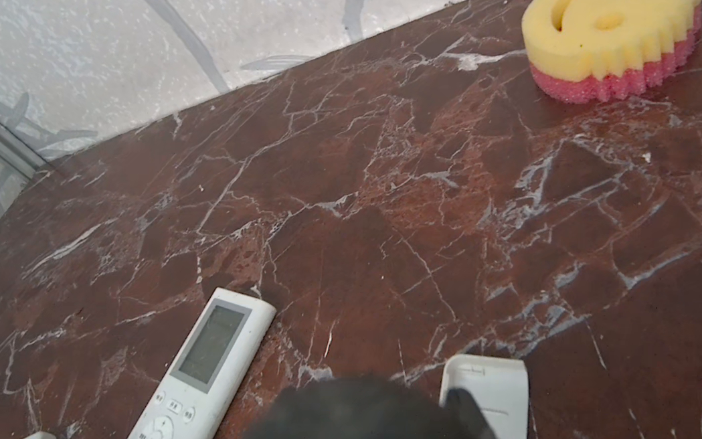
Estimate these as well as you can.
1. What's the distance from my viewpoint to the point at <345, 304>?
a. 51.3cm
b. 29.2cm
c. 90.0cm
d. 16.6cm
b
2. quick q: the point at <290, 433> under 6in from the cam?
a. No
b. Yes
b
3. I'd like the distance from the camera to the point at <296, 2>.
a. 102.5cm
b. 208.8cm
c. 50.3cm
c
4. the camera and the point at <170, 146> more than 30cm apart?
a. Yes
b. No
a
